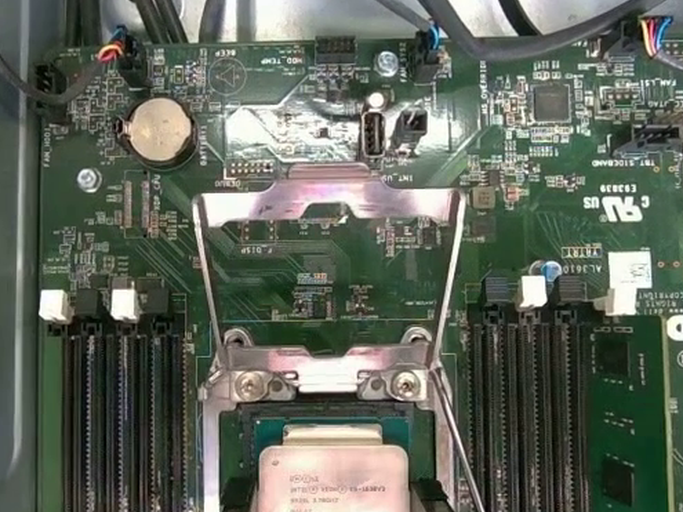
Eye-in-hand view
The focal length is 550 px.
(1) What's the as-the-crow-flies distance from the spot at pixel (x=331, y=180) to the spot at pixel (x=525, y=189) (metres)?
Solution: 0.060
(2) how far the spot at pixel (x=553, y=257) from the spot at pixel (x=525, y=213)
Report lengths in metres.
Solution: 0.016
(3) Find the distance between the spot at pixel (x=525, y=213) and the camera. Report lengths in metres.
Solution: 0.175
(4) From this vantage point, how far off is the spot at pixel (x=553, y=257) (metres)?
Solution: 0.175
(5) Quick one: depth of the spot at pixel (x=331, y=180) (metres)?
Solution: 0.172
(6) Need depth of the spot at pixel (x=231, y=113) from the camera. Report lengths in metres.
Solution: 0.174
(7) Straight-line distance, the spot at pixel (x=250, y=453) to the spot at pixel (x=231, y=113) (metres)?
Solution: 0.105
